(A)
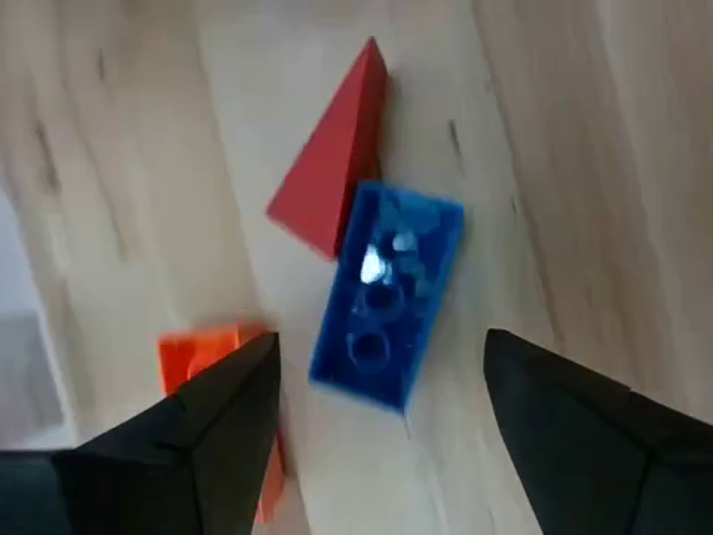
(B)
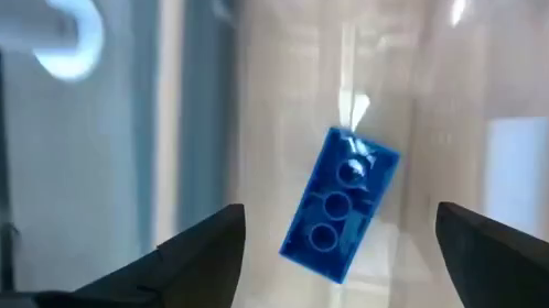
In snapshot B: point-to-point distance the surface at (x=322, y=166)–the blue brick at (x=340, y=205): 0.019 m
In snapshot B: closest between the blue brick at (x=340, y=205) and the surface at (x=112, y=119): the blue brick at (x=340, y=205)
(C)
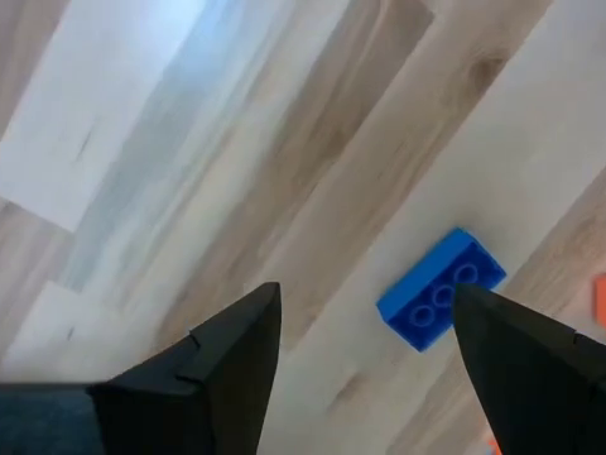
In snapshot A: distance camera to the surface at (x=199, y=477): 0.061 m
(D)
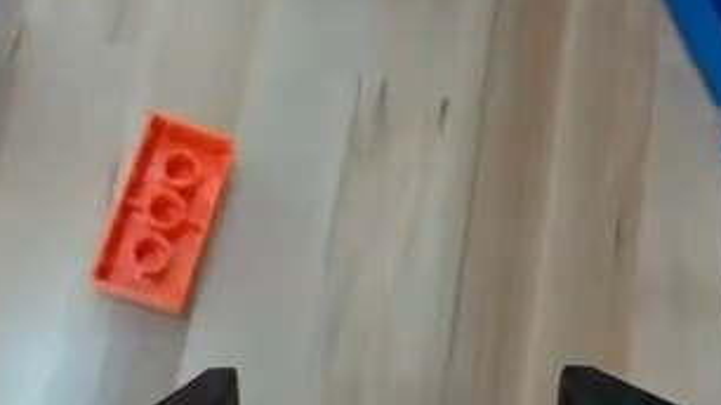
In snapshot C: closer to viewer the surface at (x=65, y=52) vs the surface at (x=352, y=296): the surface at (x=65, y=52)
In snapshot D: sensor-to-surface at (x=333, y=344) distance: 0.283 m
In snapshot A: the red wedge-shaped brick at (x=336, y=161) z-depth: 0.139 m
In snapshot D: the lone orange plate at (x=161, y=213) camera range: 0.264 m
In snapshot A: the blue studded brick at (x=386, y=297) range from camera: 0.145 m
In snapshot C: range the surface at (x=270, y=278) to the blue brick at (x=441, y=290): 0.091 m
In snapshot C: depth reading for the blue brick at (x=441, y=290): 0.212 m
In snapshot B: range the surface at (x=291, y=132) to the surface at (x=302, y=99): 0.018 m
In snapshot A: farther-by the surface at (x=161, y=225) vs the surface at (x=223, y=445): 0.116 m
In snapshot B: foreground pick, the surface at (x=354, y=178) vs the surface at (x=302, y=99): the surface at (x=354, y=178)
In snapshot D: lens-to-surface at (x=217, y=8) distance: 0.310 m
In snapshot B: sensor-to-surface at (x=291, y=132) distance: 0.189 m
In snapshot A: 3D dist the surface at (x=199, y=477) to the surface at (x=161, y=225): 0.143 m
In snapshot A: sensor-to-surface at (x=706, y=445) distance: 0.059 m
